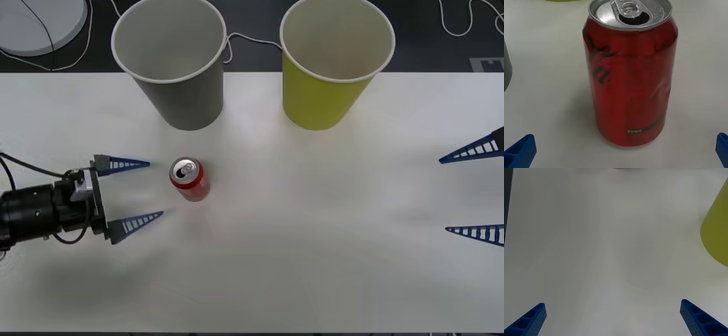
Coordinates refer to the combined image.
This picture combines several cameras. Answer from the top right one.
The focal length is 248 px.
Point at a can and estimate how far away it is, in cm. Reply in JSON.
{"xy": [630, 68], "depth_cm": 16.0}
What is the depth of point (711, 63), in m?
0.317
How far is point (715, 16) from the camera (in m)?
0.404
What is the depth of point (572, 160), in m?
0.219
